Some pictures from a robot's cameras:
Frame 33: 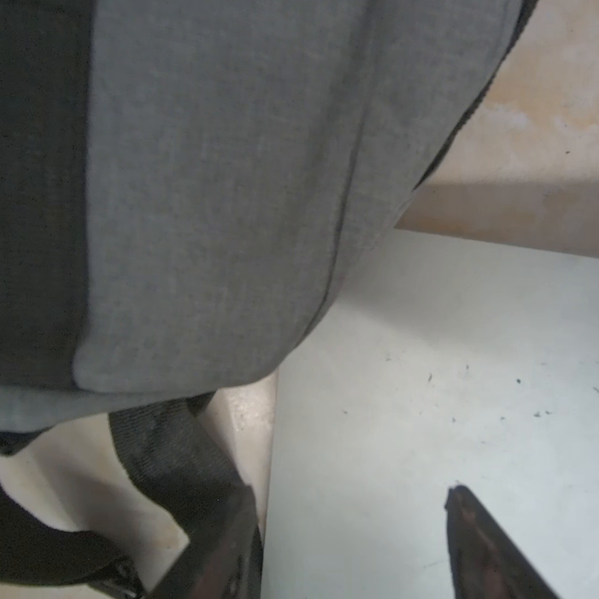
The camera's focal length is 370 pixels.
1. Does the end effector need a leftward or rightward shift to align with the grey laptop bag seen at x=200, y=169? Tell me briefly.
I'm going with left.
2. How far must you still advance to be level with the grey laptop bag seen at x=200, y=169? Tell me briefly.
About 1.0 inches along the axis.
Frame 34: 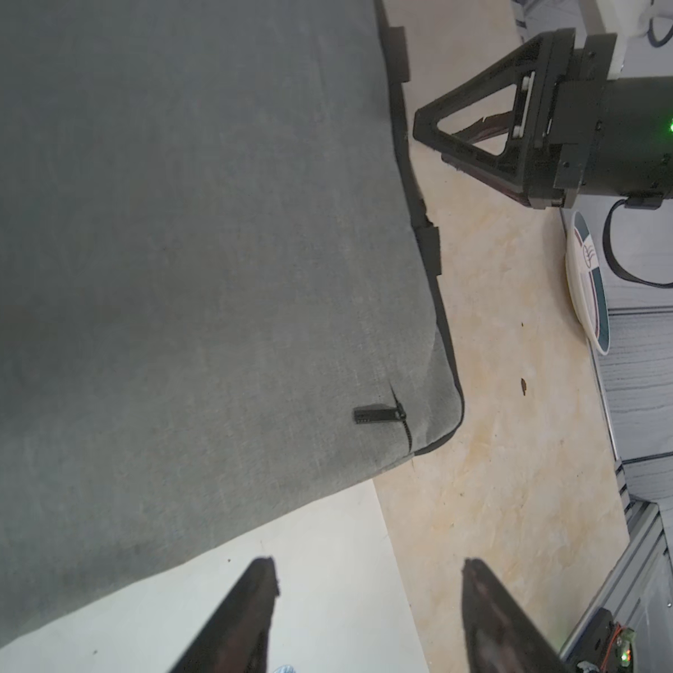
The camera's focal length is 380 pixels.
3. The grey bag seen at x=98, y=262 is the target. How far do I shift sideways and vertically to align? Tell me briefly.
About 4.2 inches to the left and 1.8 inches up.
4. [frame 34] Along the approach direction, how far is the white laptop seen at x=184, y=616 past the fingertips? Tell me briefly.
2.2 inches.
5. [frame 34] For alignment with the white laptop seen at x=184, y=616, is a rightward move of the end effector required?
no
